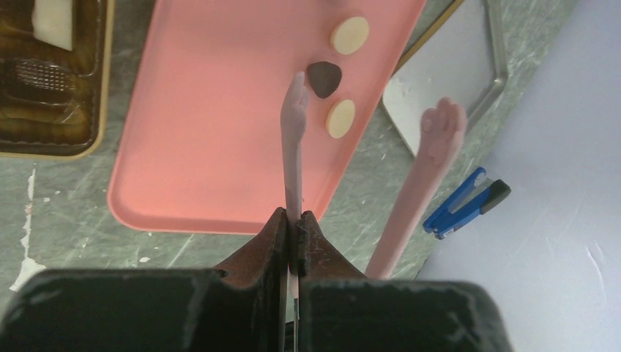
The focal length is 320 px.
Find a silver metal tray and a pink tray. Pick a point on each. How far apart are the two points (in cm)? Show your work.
Silver metal tray: pixel (451, 66), depth: about 39.0 cm
Pink tray: pixel (197, 182), depth: about 28.3 cm
Offset in the image plane: about 31.1 cm
Depth offset = 39.0 - 28.3 = 10.7 cm
Straight-line distance = sqrt(offset in the image plane^2 + depth offset^2) = sqrt(31.1^2 + 10.7^2) = 32.9 cm
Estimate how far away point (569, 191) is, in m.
0.506
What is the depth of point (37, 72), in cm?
18.5
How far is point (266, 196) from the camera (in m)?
0.332
